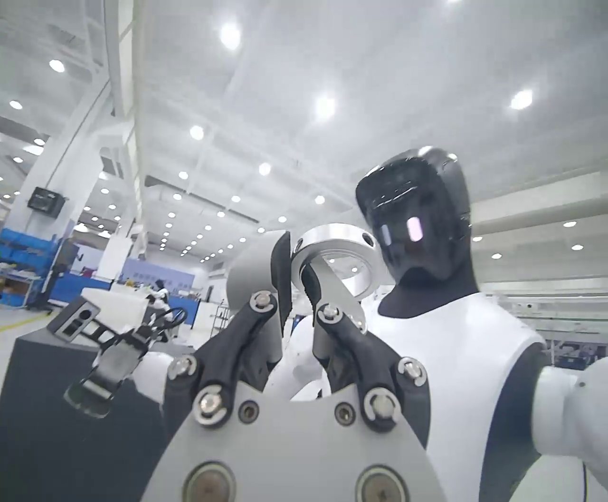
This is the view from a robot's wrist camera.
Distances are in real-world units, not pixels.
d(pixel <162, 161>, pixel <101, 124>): 1.70 m.
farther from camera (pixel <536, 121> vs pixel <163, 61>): Pixel <163, 61>.
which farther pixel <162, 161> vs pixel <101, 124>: Pixel <162, 161>.
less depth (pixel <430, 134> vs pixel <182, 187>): Pixel <430, 134>.
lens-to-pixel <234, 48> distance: 3.48 m.
